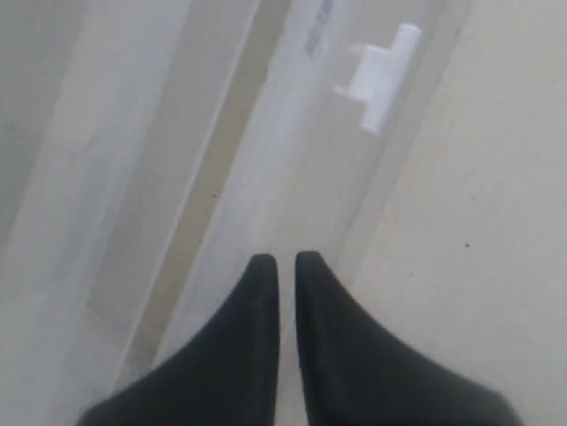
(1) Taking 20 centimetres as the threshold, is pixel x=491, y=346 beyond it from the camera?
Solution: no
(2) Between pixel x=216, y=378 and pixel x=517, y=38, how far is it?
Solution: 13.8 centimetres
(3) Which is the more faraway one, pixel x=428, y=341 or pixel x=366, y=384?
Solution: pixel x=428, y=341
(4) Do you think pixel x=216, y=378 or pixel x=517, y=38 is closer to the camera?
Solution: pixel x=216, y=378
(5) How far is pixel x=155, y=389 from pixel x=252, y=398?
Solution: 1.4 centimetres
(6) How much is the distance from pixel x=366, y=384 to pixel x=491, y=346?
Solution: 9.0 centimetres
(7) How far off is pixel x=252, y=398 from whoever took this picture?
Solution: 6.9 centimetres
